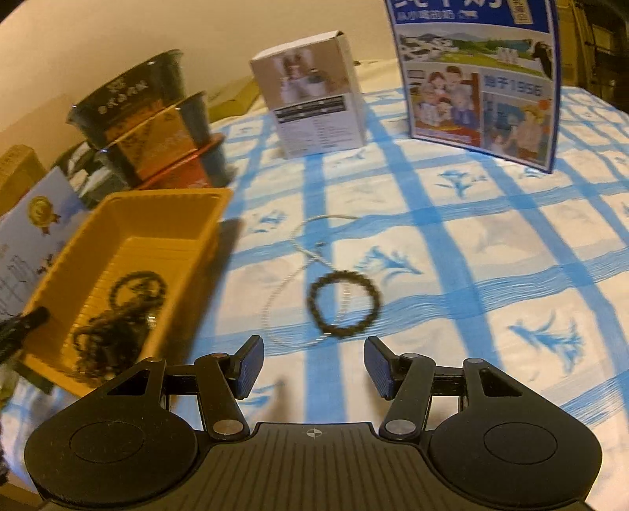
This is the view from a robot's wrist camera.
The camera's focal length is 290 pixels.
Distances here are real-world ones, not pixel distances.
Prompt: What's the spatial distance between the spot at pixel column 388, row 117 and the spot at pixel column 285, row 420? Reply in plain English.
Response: From the spot at pixel column 388, row 117 to the spot at pixel column 285, row 420 it is 55.0 cm.

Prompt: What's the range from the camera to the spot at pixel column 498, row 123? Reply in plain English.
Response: The spot at pixel column 498, row 123 is at a depth of 30.0 cm.

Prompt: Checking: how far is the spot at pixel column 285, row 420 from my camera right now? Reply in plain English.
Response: From the viewpoint of this photo, the spot at pixel column 285, row 420 is 18.9 cm away.

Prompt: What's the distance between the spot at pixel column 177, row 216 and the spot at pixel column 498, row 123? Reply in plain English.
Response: Measured point to point, the spot at pixel column 177, row 216 and the spot at pixel column 498, row 123 are 45.5 cm apart.

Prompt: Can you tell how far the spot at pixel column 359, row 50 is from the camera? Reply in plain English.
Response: The z-distance from the camera to the spot at pixel column 359, row 50 is 95.5 cm.

